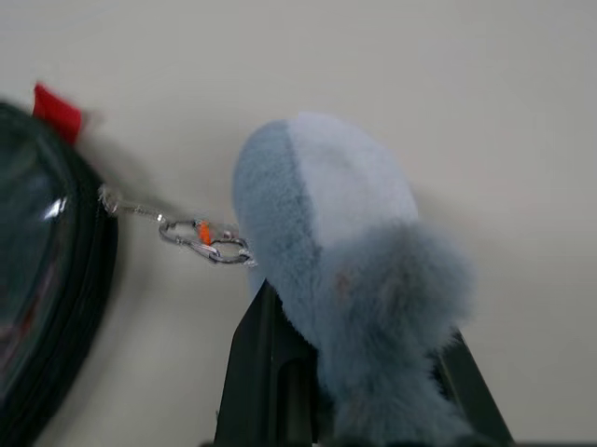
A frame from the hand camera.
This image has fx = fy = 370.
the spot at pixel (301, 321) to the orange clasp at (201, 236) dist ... 8.4 centimeters
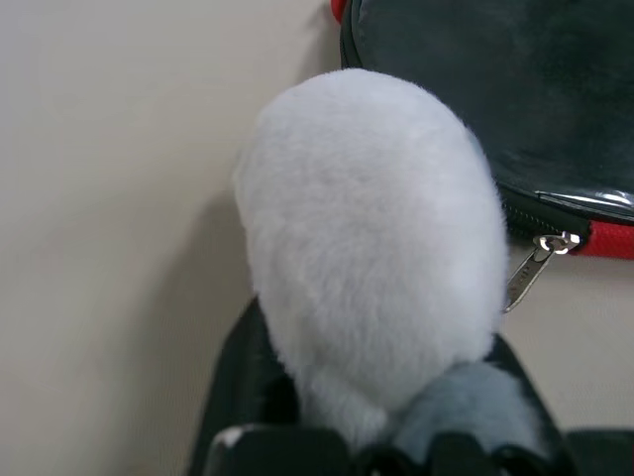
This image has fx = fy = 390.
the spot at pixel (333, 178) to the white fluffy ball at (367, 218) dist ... 1.0 centimeters
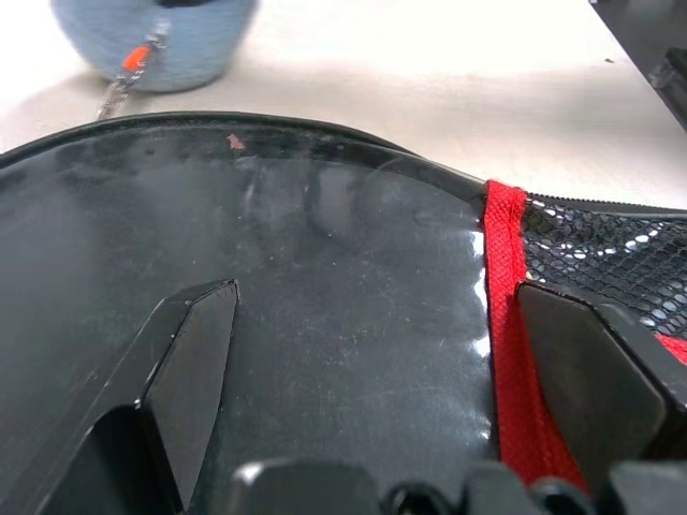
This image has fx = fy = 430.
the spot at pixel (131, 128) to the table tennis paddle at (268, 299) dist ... 8.7 centimeters
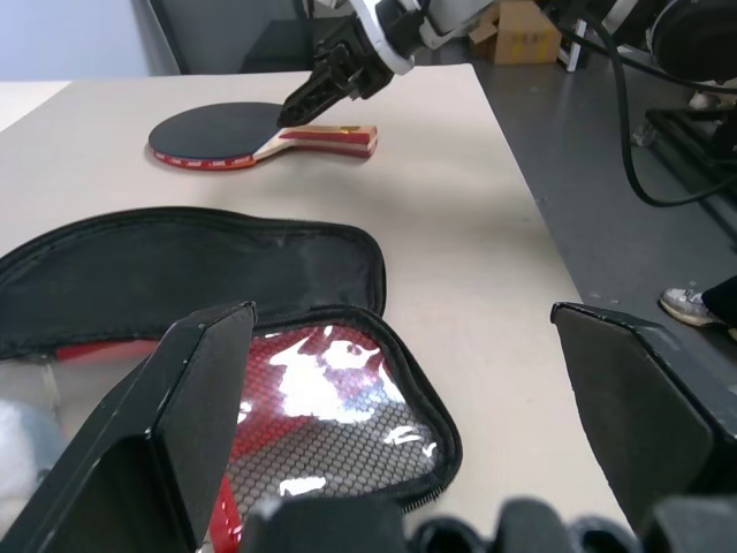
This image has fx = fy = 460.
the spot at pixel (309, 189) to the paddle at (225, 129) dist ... 15.4 centimeters
